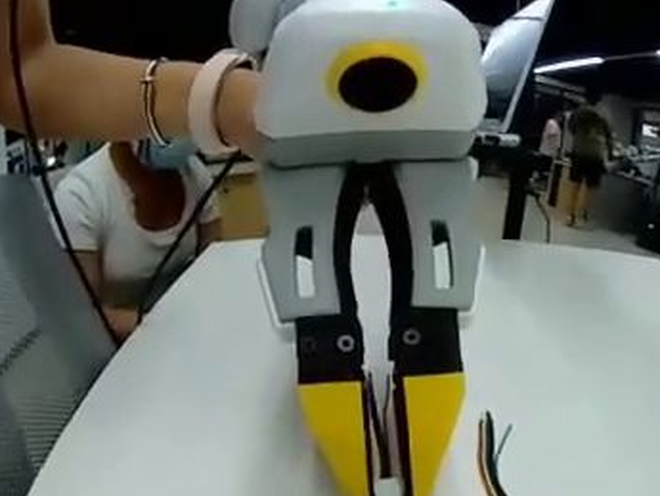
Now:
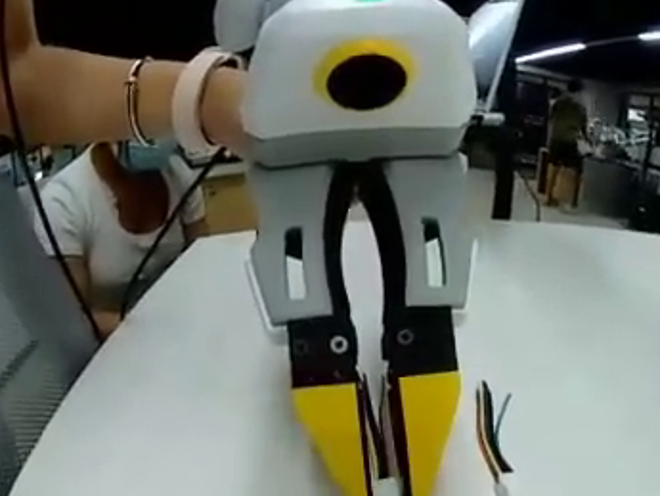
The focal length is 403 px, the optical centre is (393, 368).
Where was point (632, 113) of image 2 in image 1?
[645, 129]
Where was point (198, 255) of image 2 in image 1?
[212, 257]
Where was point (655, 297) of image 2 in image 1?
[657, 323]
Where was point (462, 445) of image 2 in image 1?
[462, 465]
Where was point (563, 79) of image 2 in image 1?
[578, 91]
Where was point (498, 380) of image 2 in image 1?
[500, 409]
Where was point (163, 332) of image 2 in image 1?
[178, 336]
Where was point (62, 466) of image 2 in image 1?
[77, 465]
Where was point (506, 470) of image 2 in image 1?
out of view
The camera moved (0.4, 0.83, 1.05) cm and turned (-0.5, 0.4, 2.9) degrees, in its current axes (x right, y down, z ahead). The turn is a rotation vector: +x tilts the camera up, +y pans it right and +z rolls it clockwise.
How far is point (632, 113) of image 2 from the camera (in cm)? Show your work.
Same point in image 1: (645, 129)
Lens distortion: too large to triangulate
Depth by eye ≈ 378.9 cm
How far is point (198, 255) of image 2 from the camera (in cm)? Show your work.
Same point in image 1: (212, 257)
Lens distortion: too large to triangulate
Depth by eye ≈ 42.0 cm
